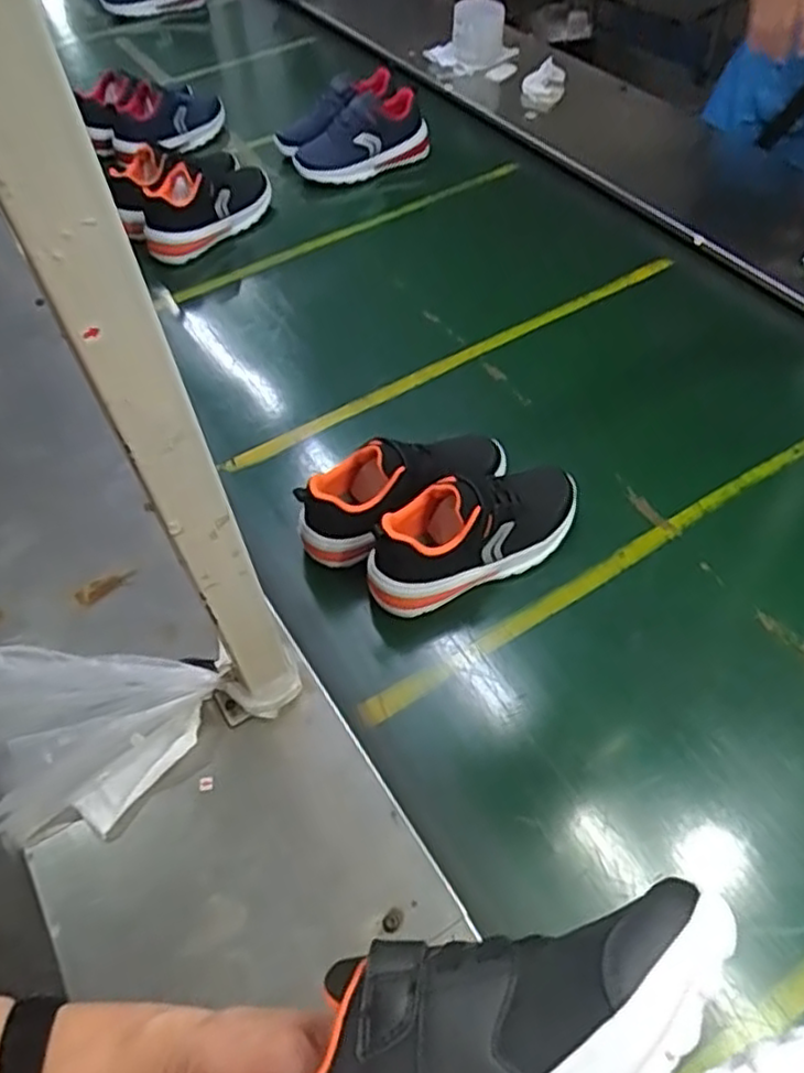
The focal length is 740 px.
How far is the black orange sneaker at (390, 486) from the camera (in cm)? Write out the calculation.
Edges: (305, 553), (493, 439)
Real size across the view ≈ 22.9 cm
Size in the image = √((493 - 305)² + (553 - 439)²) = 220 px
Depth = focal length × real size / size in the image = 740 × 22.9 / 220 = 77.0 cm
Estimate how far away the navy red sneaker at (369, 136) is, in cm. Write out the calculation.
Edges: (293, 165), (424, 118)
Real size across the view ≈ 23.5 cm
Size in the image = √((424 - 293)² + (165 - 118)²) = 139 px
Depth = focal length × real size / size in the image = 740 × 23.5 / 139 = 125.1 cm
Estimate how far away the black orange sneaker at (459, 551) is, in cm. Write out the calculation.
Edges: (366, 576), (577, 488)
Real size across the view ≈ 22.6 cm
Size in the image = √((577 - 366)² + (576 - 488)²) = 229 px
Depth = focal length × real size / size in the image = 740 × 22.6 / 229 = 73.0 cm
